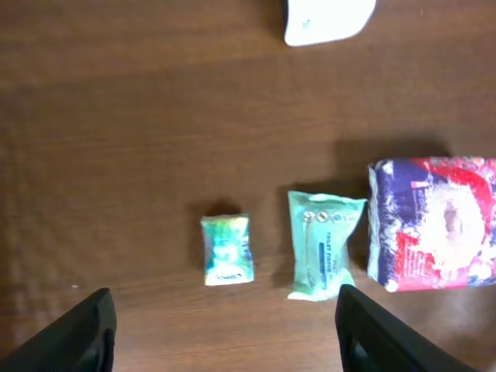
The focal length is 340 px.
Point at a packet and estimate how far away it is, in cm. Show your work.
Location: (324, 215)
Opposite edges: (316, 301), (327, 194)
Size in the image = √((327 − 316)² + (301 − 194)²) = 108 px
Actual size ≈ 11.6 cm
Distance from the camera = focal length × actual size ÷ size in the image = 340 × 11.6 ÷ 108 = 36.5 cm
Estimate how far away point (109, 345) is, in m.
0.093
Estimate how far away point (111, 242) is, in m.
0.393
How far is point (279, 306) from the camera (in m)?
0.393
